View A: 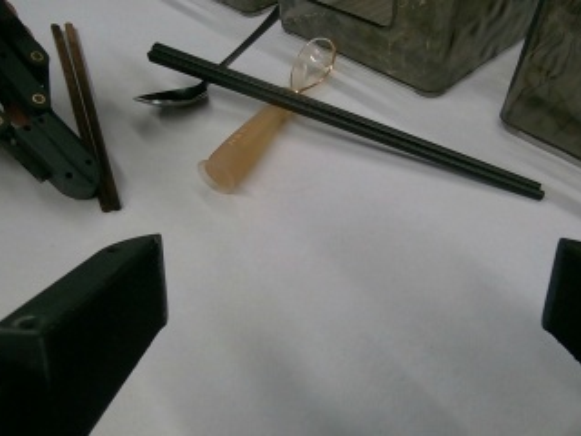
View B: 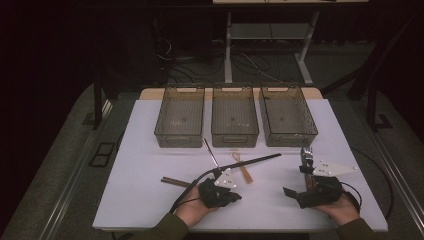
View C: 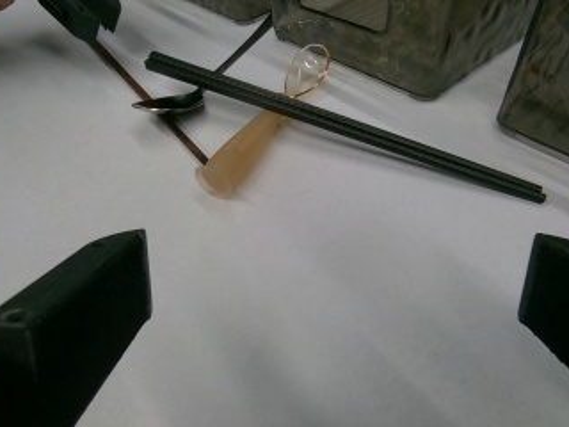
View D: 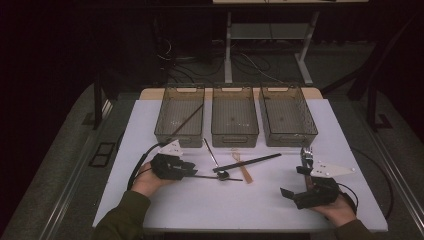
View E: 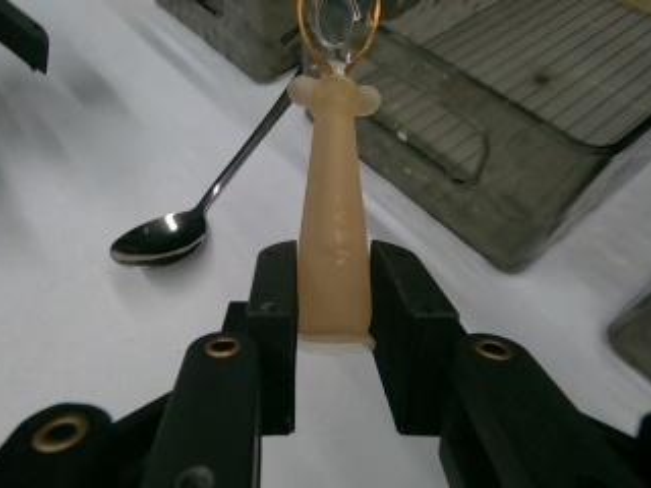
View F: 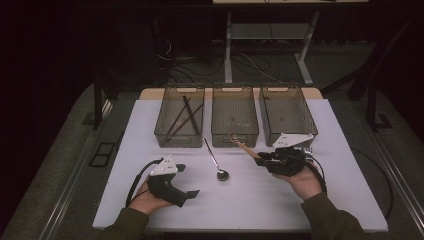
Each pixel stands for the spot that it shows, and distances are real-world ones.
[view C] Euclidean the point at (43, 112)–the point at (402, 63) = 9.7 inches
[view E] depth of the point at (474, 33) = 12.2 inches
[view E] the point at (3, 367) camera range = 6.9 inches
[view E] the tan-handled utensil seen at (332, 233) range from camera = 3.6 inches
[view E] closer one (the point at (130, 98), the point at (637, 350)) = The point at (637, 350)
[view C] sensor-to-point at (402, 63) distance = 8.8 inches
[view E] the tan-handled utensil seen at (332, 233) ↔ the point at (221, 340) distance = 1.4 inches
